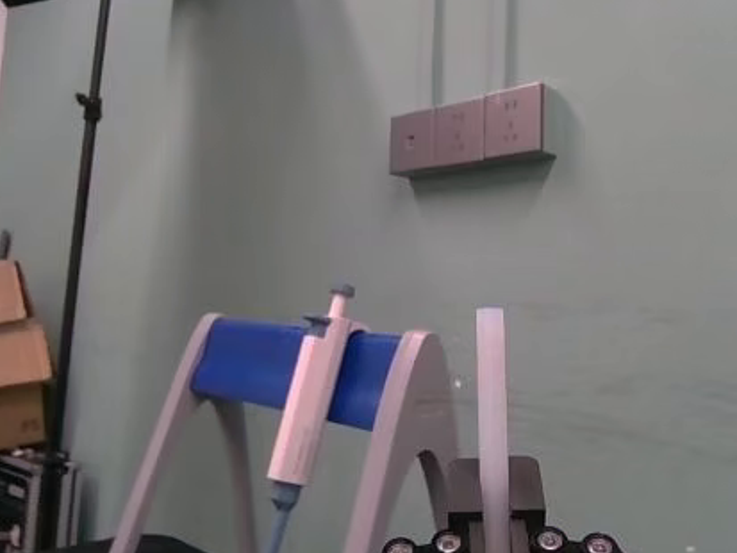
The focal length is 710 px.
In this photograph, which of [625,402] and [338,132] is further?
[338,132]

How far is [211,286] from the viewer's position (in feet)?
4.637

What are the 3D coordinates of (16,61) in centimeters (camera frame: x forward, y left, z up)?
(244.6, 117.2, 72.5)

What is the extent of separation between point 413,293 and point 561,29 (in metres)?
0.413

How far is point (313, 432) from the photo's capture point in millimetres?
509

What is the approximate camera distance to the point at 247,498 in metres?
0.728

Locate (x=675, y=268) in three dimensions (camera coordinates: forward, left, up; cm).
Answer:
(72.6, -33.0, 0.8)

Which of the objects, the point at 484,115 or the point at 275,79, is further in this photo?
the point at 275,79

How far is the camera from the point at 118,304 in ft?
5.600

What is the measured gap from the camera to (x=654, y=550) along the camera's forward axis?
0.728 metres

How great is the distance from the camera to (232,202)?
1380 mm

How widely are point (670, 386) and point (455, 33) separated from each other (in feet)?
1.858

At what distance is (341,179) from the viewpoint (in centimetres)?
114.3

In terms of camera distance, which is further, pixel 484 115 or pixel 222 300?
pixel 222 300

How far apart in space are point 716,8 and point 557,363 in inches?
17.30

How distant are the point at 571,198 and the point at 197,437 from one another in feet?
3.033

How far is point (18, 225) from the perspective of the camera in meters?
2.298

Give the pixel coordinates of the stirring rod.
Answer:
(495, 414)
